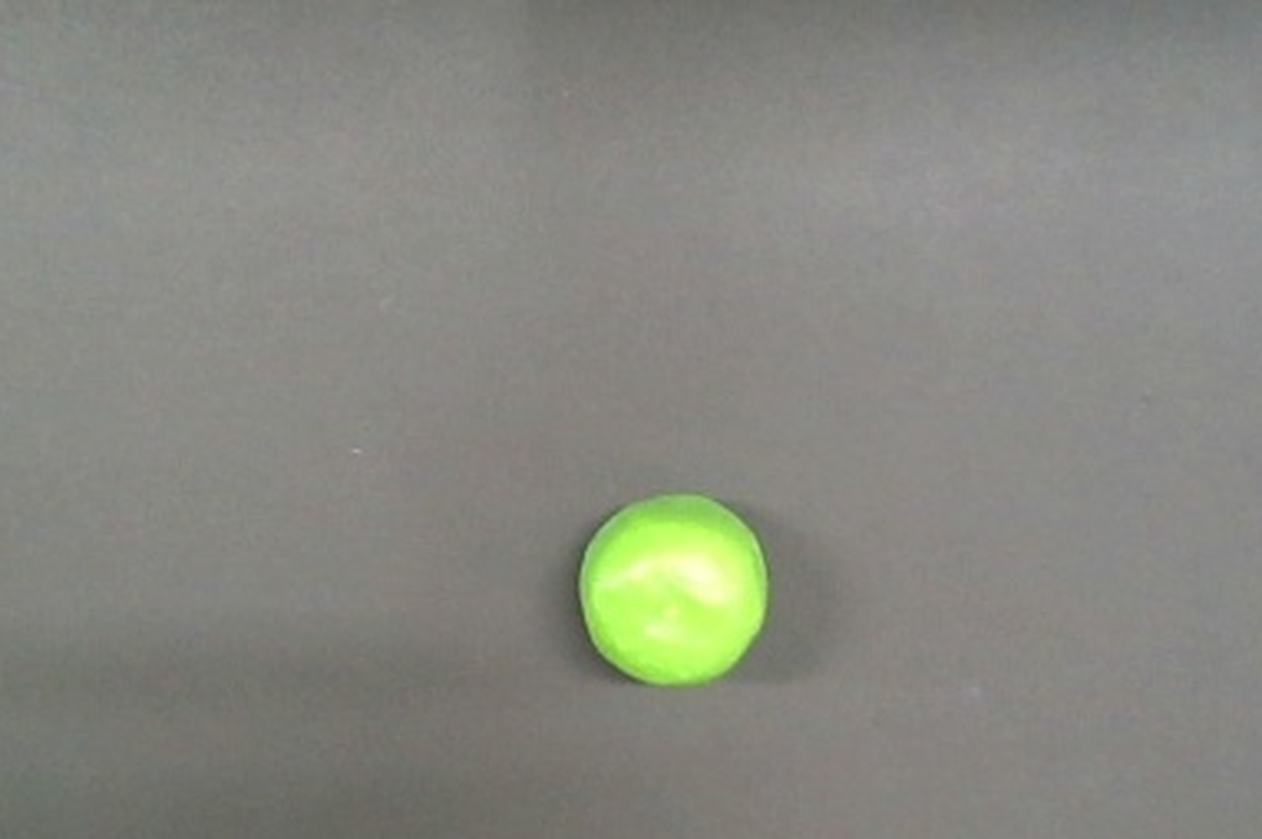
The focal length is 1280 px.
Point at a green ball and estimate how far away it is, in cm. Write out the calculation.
Location: (675, 573)
Edge pixels: (660, 496), (687, 682)
Span in the image = sqrt((687 - 660)**2 + (682 - 496)**2) = 188 px
Real span ~ 7.5 cm
Depth = focal length * real span / span in the image = 1280 * 7.5 / 188 = 51.1 cm
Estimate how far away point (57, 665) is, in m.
0.578
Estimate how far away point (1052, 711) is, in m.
0.574
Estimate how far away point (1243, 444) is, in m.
0.547
